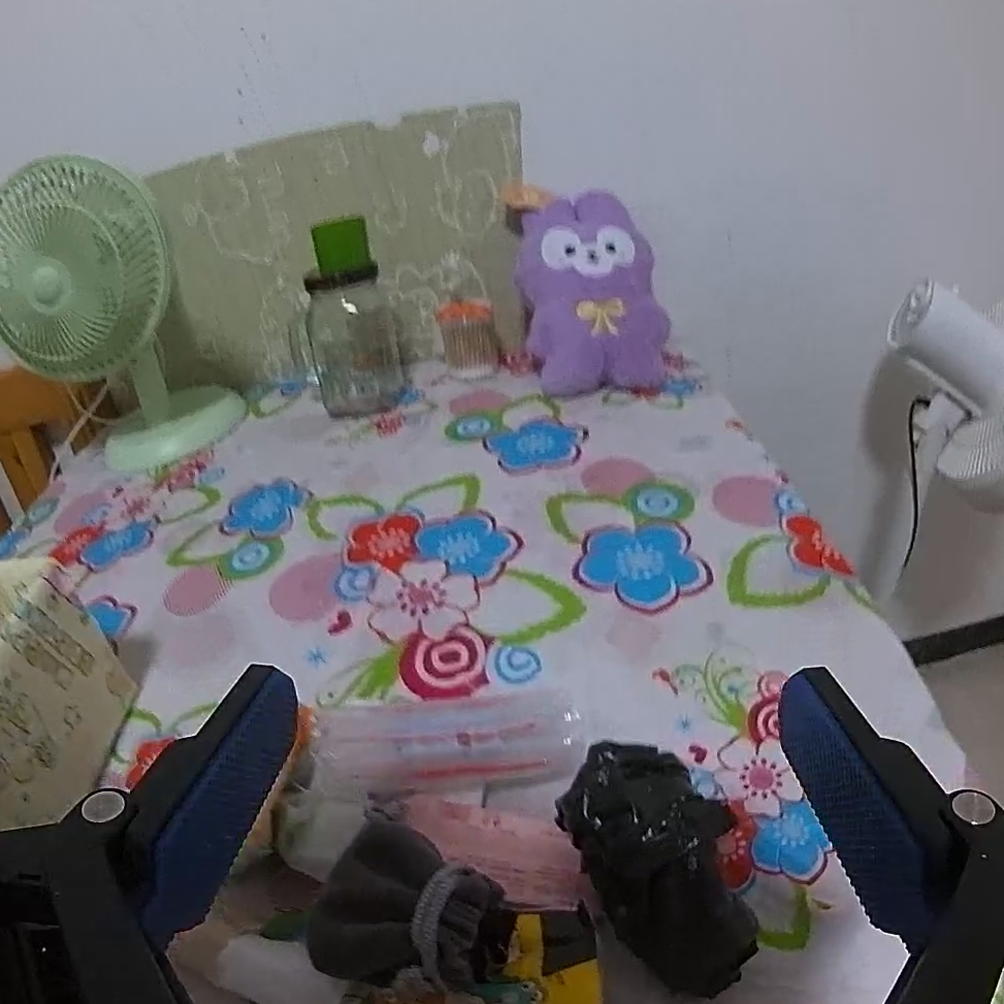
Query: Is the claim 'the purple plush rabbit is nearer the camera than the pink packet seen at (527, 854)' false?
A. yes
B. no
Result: A
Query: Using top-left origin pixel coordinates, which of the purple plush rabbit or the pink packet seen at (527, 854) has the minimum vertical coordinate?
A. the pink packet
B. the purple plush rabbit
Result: B
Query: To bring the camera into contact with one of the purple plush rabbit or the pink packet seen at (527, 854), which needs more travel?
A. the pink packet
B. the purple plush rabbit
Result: B
